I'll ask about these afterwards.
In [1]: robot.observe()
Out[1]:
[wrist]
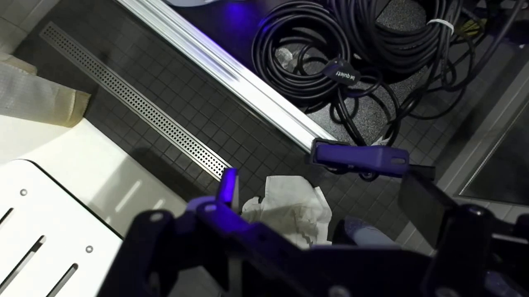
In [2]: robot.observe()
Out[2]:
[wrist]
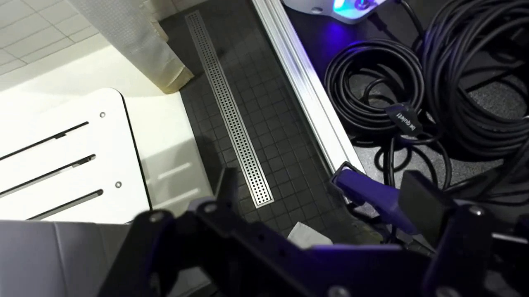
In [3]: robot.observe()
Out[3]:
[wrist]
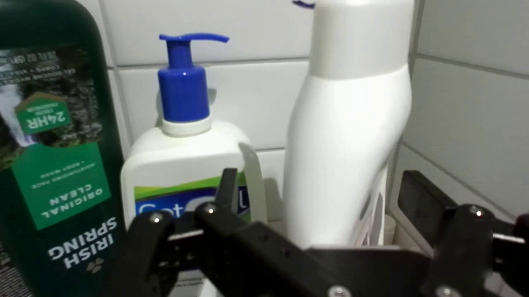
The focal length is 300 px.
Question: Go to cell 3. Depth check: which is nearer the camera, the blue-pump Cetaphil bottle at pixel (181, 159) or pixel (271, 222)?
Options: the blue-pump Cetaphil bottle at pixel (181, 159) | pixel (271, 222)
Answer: the blue-pump Cetaphil bottle at pixel (181, 159)

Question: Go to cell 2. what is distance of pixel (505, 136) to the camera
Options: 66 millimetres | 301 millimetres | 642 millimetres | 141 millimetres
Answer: 301 millimetres

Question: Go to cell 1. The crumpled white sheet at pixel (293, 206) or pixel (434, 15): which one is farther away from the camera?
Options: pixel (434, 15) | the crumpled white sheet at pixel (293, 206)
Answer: the crumpled white sheet at pixel (293, 206)

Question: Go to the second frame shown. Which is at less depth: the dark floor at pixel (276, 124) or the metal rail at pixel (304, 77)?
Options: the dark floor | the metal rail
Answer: the metal rail

